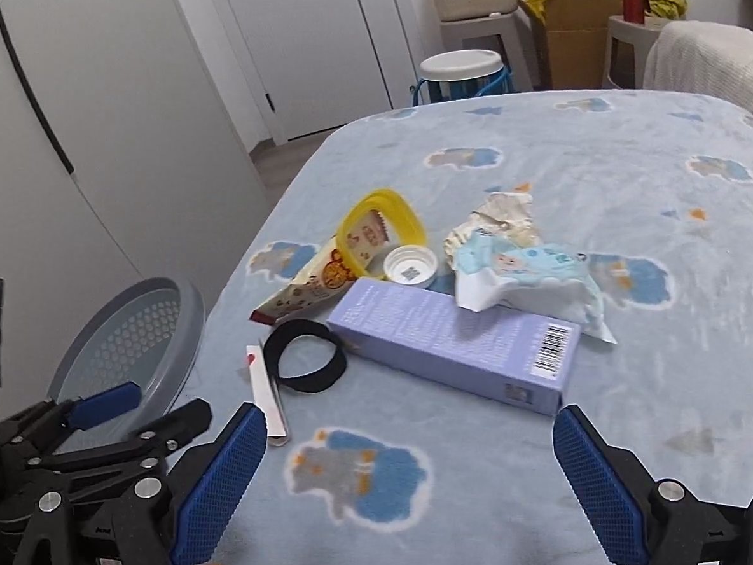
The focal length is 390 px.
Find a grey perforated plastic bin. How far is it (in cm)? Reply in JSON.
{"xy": [124, 347], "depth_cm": 42.8}
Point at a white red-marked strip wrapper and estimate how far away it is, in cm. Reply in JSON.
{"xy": [268, 395], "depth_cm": 24.0}
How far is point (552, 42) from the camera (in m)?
1.143
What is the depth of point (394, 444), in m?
0.214
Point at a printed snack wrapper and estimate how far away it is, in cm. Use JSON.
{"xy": [315, 284], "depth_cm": 28.1}
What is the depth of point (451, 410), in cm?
22.1
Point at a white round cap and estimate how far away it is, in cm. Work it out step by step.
Position in the image: (411, 265)
Endpoints: (383, 260), (437, 269)
Size in pixels = sqrt((437 - 383)**2 + (269 - 260)**2) = 55 px
Physical size ~ 4.2 cm
Depth = focal length * physical size / size in pixels = 390 * 4.2 / 55 = 29.8 cm
